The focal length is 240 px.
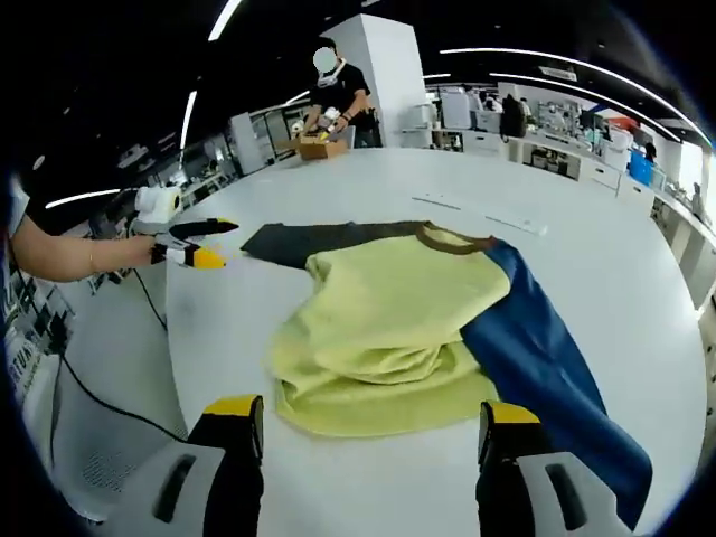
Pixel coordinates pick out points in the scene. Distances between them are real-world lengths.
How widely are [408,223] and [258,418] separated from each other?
0.385 metres

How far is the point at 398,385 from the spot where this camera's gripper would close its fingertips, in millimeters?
64

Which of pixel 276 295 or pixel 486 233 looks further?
pixel 486 233

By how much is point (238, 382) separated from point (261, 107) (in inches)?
252.97

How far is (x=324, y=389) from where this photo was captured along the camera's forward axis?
0.195 m

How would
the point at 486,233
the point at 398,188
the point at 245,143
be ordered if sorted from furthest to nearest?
the point at 245,143, the point at 398,188, the point at 486,233

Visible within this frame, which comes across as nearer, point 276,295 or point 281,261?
point 276,295

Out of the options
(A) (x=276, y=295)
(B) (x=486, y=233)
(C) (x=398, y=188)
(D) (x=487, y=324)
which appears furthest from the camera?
(C) (x=398, y=188)

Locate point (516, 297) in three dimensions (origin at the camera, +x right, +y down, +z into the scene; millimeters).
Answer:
(172, 9, 235)

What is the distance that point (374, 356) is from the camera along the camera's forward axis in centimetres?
18.5

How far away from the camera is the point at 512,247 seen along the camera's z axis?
289mm

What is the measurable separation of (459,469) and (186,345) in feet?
1.225

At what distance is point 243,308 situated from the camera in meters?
0.306

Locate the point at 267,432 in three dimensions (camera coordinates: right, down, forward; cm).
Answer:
(-9.0, 12.9, 17.2)

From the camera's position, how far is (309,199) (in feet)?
2.018

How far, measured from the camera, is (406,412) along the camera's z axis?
16.6 centimetres

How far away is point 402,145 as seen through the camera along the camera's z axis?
257.7 centimetres

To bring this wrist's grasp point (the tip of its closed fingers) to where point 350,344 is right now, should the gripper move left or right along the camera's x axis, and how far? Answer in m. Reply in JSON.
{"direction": "left", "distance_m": 0.025}

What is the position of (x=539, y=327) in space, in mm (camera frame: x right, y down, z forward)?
(181, 40, 199)

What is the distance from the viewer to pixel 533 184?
515 mm

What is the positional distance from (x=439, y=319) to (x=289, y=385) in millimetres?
151

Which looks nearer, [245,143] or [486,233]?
[486,233]

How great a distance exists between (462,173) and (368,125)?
46.82 inches

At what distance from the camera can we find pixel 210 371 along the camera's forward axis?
231 mm

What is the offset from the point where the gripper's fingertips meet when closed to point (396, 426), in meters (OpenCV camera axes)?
(0.011, 0.050, 0.032)

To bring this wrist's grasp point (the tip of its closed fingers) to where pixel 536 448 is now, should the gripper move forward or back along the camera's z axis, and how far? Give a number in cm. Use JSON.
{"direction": "back", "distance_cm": 7.5}

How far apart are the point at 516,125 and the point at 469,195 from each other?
1.949 meters
